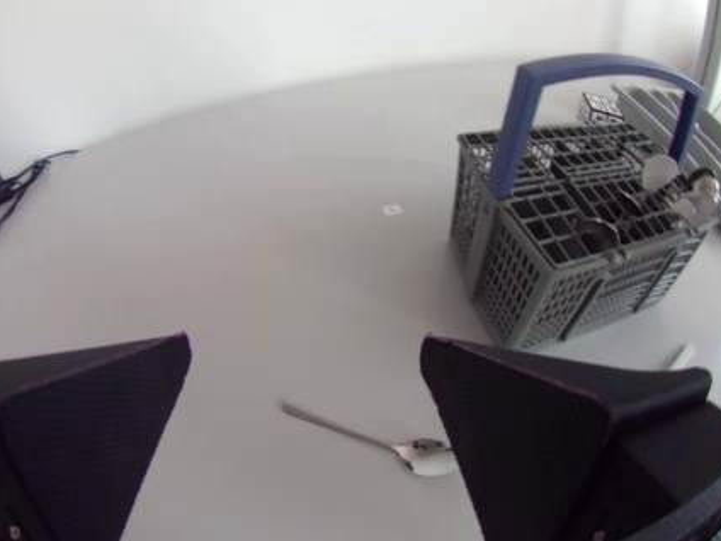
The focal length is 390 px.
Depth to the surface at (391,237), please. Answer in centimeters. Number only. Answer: 38.9
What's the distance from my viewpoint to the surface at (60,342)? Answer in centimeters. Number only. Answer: 31.1
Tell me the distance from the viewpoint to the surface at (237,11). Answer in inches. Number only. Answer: 20.2
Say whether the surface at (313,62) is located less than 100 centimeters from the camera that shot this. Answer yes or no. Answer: Yes.
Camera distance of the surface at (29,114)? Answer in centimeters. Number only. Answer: 48.3
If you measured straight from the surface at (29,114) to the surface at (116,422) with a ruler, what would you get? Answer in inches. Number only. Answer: 30.6
